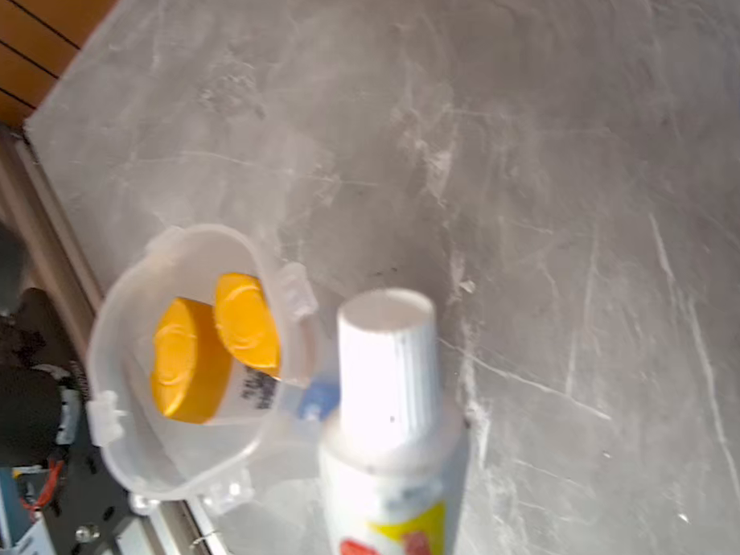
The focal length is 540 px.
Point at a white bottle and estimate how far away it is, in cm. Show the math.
Position in the image: (392, 548)
Edges: (324, 490), (460, 508)
Size in pixels = √((460 − 324)² + (508 − 490)²) = 137 px
Physical size ≈ 1.6 cm
Depth = focal length × physical size ÷ size in pixels = 540 × 1.6 ÷ 137 = 6.3 cm
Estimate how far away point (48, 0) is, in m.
0.49
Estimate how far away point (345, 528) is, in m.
0.06
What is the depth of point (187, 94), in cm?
39.7
